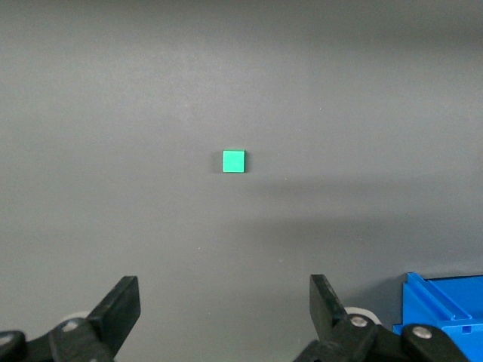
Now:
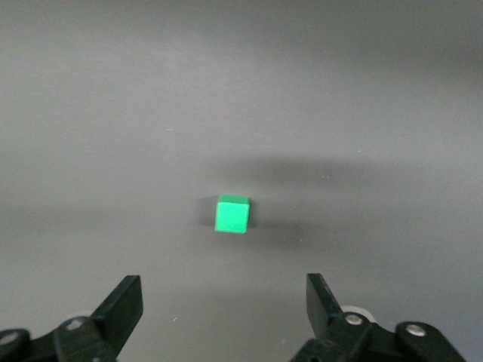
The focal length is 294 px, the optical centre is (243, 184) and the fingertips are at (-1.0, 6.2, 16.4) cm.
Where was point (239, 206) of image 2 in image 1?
[238, 153]
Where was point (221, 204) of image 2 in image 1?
[225, 152]
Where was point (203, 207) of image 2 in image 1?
[212, 158]
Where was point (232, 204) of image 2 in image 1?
[233, 151]
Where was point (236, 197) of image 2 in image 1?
[236, 149]
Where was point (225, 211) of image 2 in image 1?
[228, 156]
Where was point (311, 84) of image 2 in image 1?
[280, 66]
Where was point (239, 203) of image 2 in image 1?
[238, 151]
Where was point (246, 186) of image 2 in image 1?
[242, 141]
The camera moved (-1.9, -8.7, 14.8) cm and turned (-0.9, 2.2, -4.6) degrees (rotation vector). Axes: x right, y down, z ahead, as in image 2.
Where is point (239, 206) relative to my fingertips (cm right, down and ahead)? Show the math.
In image 1: (238, 153)
Lens distortion: small
With the camera's turn undone = (238, 153) rotated by (0.9, -2.2, 4.6) degrees = (229, 148)
Parallax in y = 148 - 206 = -58 px
Pixels from centre = 148 - 184 = -36 px
Depth = (focal length * move down - pixels from centre * move ahead) / parallax = (294 * (-8.7) - (-36) * 14.8) / (-58) = (-2557.8 - (-532.8)) / (-58) = -2025 / (-58) = 34.9 cm
Right of the camera = (x - centre x) * depth / focal length = (239 - 243) * 34.9 / 294 = -0.5 cm
Down from the camera = (y - centre y) * depth / focal length = (206 - 184) * 34.9 / 294 = 2.6 cm
From the fingertips = (right, down, depth) - fingertips = (-0.5, 2.6, 34.9) - (-1.0, 6.2, 16.4) = (0.5, -3.6, 18.5) cm
Is that point where the fingertips would close? no
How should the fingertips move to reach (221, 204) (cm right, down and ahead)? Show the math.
In image 1: (225, 152)
Lens distortion: small
With the camera's turn undone = (225, 152) rotated by (0.9, -2.2, 4.6) degrees = (216, 145)
Parallax in y = 145 - 204 = -59 px
Pixels from centre = 145 - 184 = -39 px
Depth = (focal length * move down - pixels from centre * move ahead) / parallax = (294 * (-8.7) - (-39) * 14.8) / (-59) = (-2557.8 - (-577.2)) / (-59) = -1980.6 / (-59) = 33.6 cm
Right of the camera = (x - centre x) * depth / focal length = (221 - 243) * 33.6 / 294 = -2.5 cm
Down from the camera = (y - centre y) * depth / focal length = (204 - 184) * 33.6 / 294 = 2.3 cm
From the fingertips = (right, down, depth) - fingertips = (-2.5, 2.3, 33.6) - (-1.0, 6.2, 16.4) = (-1.5, -3.9, 17.2) cm
Is that point where the fingertips would close? no
